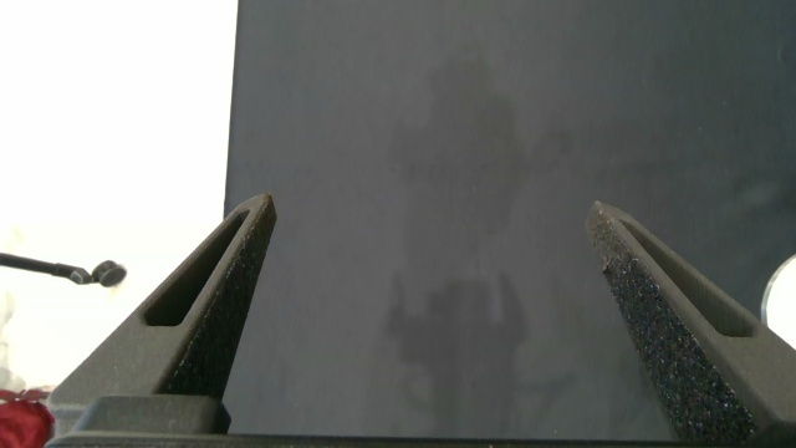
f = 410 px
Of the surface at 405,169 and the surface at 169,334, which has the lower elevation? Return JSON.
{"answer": "surface at 405,169"}

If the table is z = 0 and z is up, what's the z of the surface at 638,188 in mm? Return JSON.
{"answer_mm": 0}

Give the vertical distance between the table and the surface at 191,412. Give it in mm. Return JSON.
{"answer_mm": 364}

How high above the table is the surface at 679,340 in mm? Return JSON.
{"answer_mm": 327}

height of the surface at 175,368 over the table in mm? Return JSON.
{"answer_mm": 357}

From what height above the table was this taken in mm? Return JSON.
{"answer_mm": 420}

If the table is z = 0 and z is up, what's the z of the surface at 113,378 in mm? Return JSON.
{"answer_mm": 361}

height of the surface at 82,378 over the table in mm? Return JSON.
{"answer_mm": 362}

